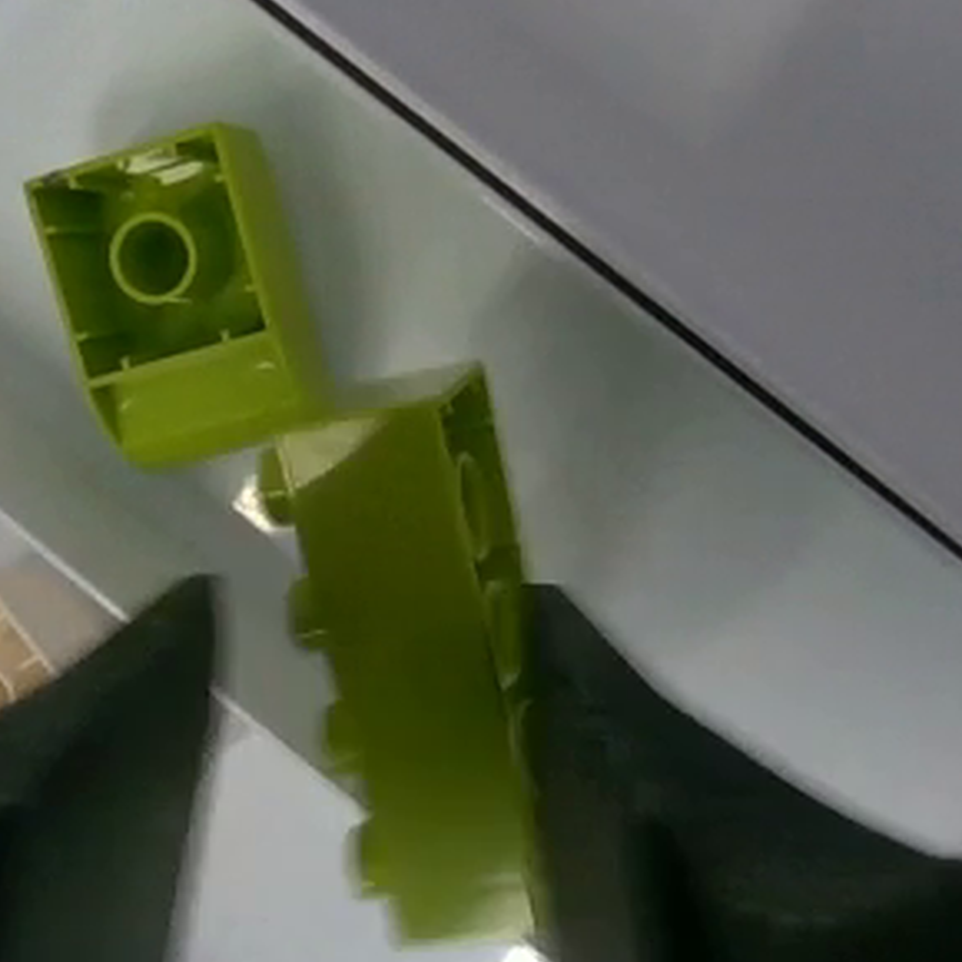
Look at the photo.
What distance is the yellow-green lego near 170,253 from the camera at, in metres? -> about 0.195 metres
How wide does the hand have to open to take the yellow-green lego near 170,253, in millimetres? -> about 35 millimetres
